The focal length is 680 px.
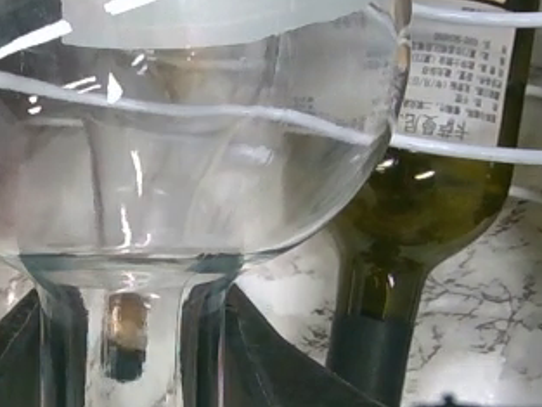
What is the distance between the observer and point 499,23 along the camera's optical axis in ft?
0.65

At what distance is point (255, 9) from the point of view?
0.322 ft

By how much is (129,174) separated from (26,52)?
0.072 ft

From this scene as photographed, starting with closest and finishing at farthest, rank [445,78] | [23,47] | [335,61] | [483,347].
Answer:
[23,47] → [335,61] → [445,78] → [483,347]

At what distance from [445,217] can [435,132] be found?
32 mm

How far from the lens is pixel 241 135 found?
10.3 cm

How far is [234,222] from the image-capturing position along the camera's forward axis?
4.32 inches

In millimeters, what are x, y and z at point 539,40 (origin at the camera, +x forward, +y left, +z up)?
(295, -108, 66)

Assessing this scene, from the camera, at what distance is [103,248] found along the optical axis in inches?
3.94

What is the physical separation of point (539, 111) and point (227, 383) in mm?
232

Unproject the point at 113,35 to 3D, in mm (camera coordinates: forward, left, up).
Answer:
(89, 21, 23)

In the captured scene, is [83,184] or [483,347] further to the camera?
[483,347]

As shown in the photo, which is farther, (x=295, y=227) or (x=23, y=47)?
(x=295, y=227)

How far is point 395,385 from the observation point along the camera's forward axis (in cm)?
24.4

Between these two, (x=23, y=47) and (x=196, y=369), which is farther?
(x=196, y=369)

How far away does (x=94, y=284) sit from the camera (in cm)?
10.4

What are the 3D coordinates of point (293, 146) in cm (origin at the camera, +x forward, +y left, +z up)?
(10.9, -0.3, 0.9)

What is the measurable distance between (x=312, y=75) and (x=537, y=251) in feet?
0.73

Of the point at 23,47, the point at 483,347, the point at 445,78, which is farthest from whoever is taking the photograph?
the point at 483,347

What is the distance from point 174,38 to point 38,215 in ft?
0.10

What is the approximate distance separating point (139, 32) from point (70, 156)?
0.78 inches

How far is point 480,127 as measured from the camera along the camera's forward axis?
224 mm

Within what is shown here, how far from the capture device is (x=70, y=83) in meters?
0.09
